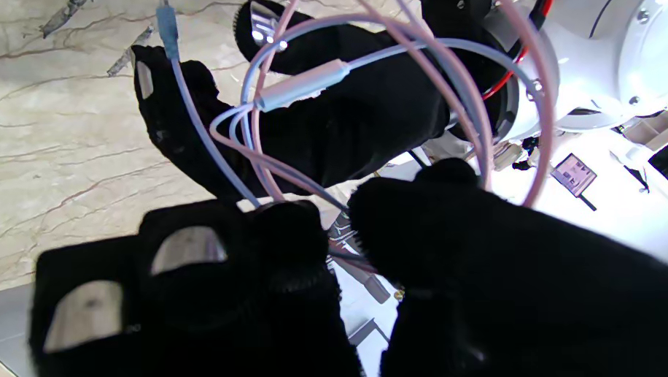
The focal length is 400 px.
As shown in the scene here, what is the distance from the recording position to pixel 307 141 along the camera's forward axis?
177 mm

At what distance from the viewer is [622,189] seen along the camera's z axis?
3539 mm

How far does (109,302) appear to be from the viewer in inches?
2.55

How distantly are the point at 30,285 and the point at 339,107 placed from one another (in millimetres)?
451

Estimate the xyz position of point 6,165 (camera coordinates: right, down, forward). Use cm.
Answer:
(-25.0, -1.8, 28.4)

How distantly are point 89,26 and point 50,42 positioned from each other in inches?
0.99

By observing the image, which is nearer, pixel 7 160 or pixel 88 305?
pixel 88 305

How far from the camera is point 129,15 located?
0.258 meters

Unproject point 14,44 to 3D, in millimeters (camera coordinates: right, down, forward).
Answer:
(-192, -86, 223)

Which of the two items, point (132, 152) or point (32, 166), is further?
point (132, 152)

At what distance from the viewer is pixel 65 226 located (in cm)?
38.5

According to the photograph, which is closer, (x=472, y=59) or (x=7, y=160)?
(x=472, y=59)

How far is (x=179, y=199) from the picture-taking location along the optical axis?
0.493 metres

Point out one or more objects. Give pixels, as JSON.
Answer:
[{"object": "blue plug", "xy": [169, 20]}]

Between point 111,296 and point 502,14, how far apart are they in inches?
8.84

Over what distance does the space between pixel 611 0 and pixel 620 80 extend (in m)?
0.044

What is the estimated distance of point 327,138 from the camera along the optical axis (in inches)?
7.00

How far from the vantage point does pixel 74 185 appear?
348 mm
